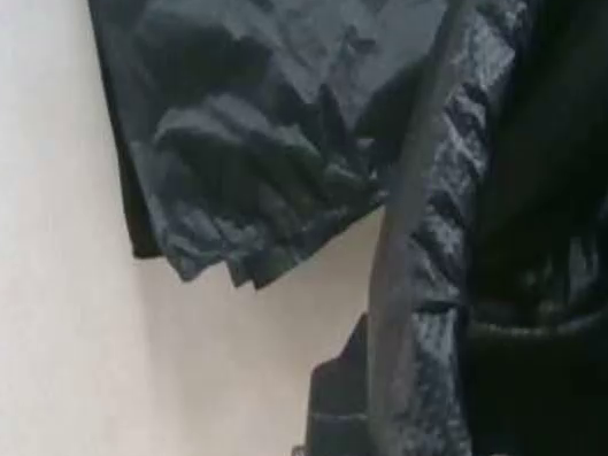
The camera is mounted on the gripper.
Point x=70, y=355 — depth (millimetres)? About 414 millimetres.
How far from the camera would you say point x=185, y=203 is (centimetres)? About 34.2 centimetres.
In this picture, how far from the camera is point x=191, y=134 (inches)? About 13.5 inches.
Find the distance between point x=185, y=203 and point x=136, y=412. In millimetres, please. About 155 millimetres.
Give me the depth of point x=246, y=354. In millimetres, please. About 441 millimetres.
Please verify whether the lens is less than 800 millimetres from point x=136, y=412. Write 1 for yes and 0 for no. 1
